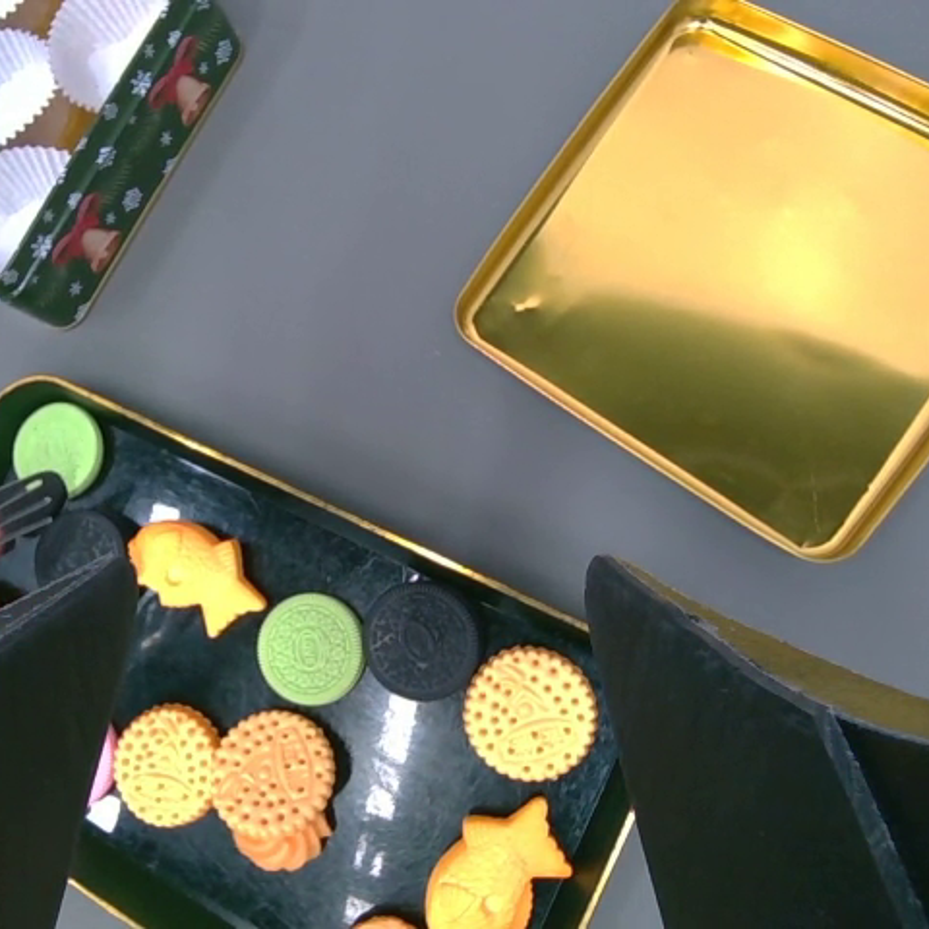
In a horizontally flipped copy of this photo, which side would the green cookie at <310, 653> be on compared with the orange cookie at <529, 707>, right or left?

Right.

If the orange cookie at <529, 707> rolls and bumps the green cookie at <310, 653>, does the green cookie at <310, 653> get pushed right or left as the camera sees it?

Left.

